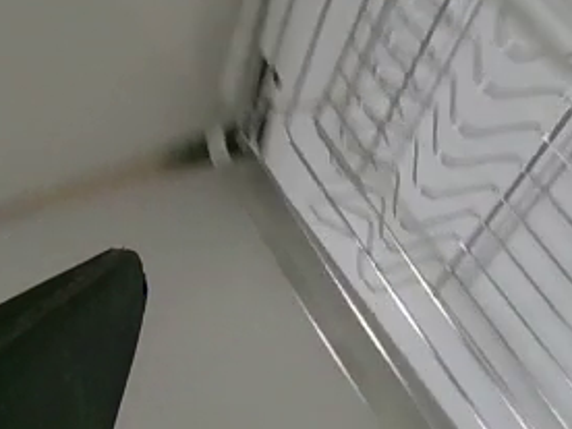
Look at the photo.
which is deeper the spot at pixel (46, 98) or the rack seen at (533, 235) the spot at pixel (46, 98)
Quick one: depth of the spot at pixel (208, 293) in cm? 76.9 cm
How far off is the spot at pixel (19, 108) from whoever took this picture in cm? 67.4 cm
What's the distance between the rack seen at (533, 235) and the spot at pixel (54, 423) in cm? 45.2 cm
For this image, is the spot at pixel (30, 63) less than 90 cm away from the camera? yes
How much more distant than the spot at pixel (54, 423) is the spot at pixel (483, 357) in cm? 50.1 cm
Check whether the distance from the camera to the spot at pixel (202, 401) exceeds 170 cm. no
